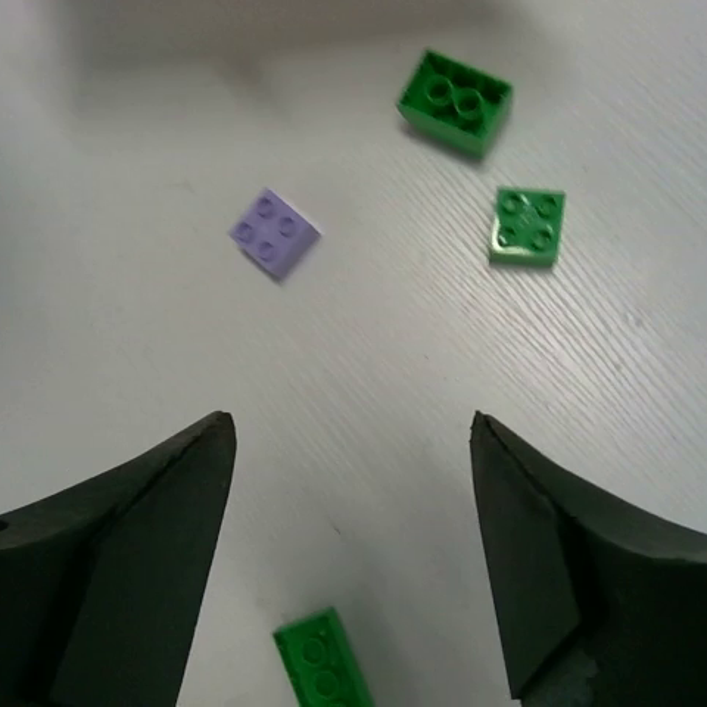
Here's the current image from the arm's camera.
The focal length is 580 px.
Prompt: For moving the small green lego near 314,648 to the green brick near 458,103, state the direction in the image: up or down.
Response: Up

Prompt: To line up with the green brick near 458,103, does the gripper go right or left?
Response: Right

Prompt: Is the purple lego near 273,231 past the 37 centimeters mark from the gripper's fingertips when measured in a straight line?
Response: No

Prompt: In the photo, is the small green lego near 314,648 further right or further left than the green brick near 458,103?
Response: Left

